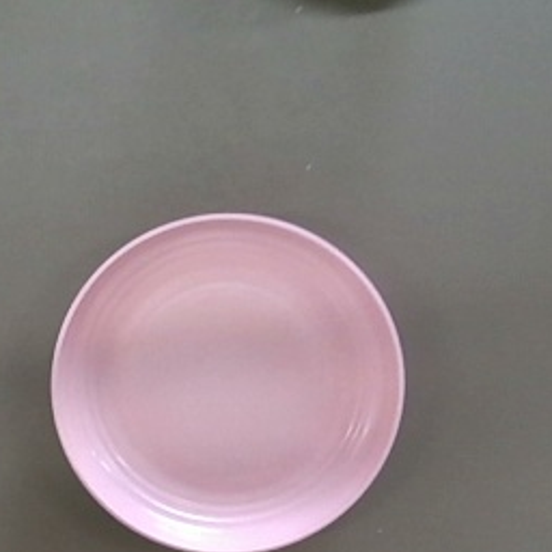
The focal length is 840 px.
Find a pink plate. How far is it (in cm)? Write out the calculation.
Location: (229, 361)
Endpoints: (52, 384), (402, 384)
Span in the image = 402 - 52 = 350 px
Actual span ≈ 19.7 cm
Distance from the camera = focal length · actual span / span in the image = 840 · 19.7 / 350 = 47.3 cm
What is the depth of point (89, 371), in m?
0.489
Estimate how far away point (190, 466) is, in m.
0.506
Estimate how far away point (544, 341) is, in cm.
48.8
